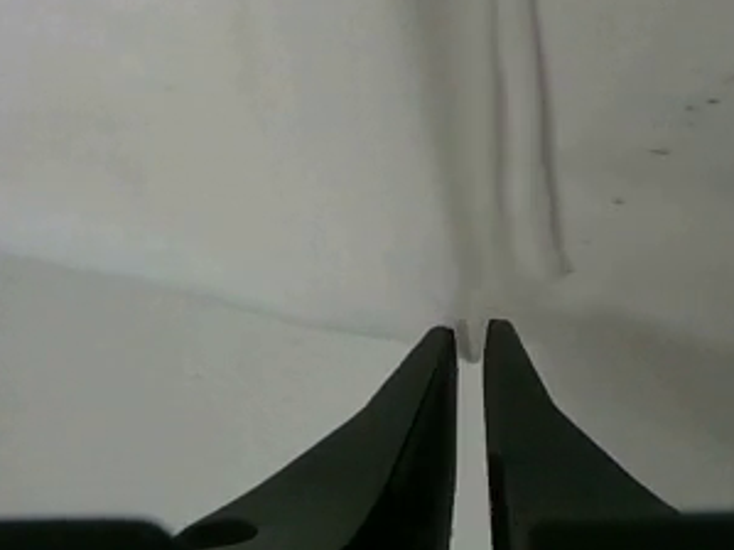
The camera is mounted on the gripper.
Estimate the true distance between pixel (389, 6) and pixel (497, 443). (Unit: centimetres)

~10.4 centimetres

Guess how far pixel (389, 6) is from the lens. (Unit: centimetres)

~17.7 centimetres

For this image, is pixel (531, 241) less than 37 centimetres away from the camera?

yes

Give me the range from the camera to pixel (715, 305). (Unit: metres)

~0.151 metres

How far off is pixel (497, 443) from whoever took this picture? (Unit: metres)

~0.098 metres

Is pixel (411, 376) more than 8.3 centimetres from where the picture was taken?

yes

